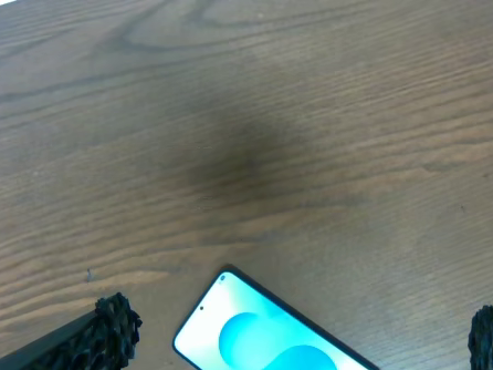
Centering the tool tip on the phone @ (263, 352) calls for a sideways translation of 2.9 cm left.
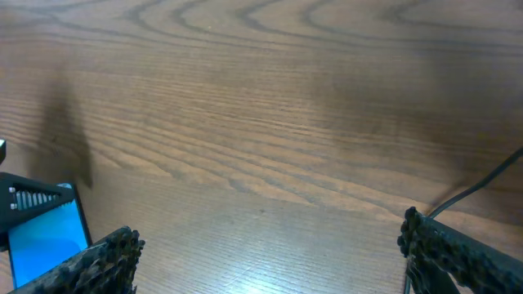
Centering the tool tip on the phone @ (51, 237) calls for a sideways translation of 25.4 cm left.
